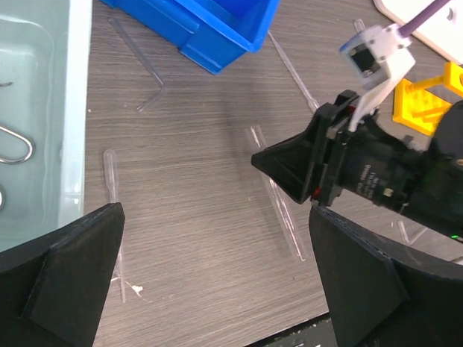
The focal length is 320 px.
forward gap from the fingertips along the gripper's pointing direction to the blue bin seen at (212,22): 21.9 centimeters.
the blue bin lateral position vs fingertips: 0.3 centimeters left.
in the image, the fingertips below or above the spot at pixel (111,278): Above.
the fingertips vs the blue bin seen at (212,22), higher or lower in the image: Lower.
